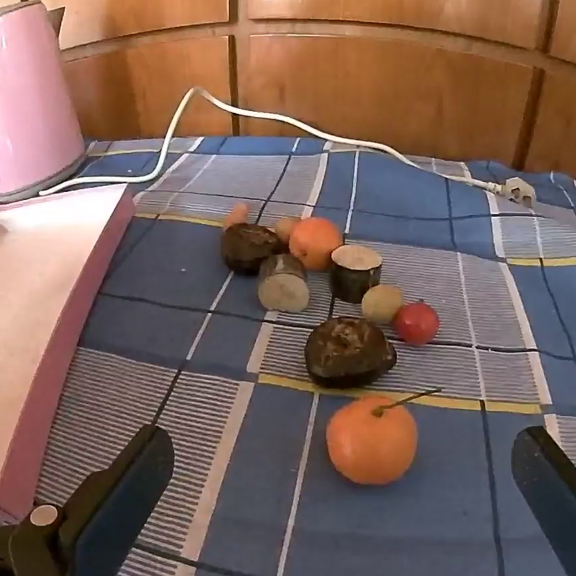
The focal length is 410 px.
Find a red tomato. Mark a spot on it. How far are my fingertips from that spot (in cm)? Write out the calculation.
Where the fingertips would meet: pixel (344, 418), depth: about 12.9 cm
Red tomato: pixel (415, 323), depth: about 23.3 cm
Forward = object depth - fingertip depth = 23.3 - 12.9 = 10.4 cm
Right of the fingertips: about 4.1 cm
Down from the fingertips: about -2.6 cm
Total distance = sqrt(forward^2 + right^2 + down^2) = sqrt(10.4^2 + 4.1^2 + (-2.6)^2) = 11.5 cm
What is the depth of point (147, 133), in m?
0.51
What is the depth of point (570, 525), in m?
0.07
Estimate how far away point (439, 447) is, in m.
0.19
